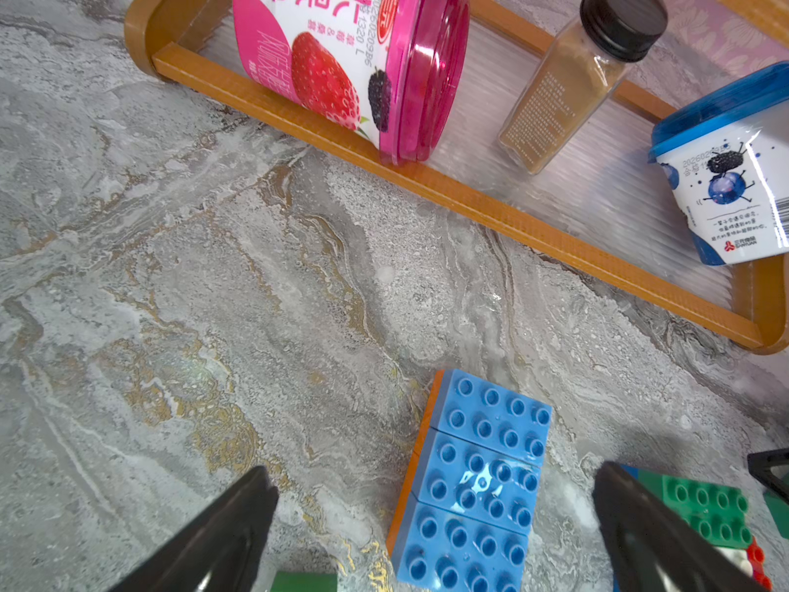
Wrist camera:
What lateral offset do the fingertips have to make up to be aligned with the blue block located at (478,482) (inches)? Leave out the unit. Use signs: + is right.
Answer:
+0.9
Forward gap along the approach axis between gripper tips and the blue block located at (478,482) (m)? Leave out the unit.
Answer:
0.049
